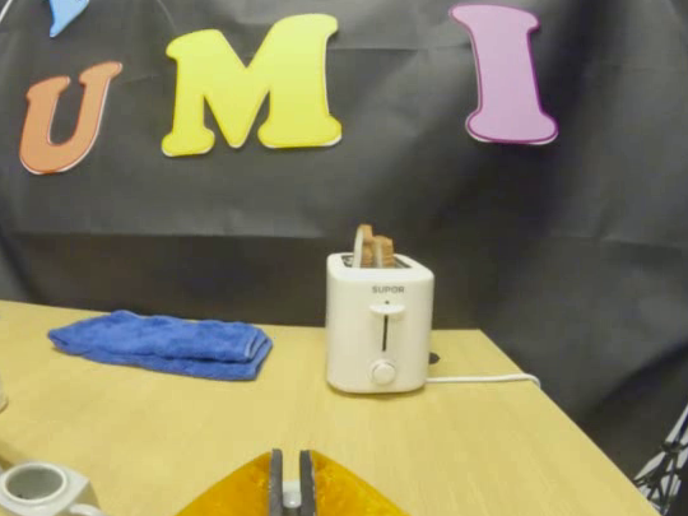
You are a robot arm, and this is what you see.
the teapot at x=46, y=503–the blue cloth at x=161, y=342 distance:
42.7 centimeters.
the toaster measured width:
12.5 centimeters.
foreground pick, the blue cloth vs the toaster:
The toaster.
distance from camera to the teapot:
17.0 centimeters.
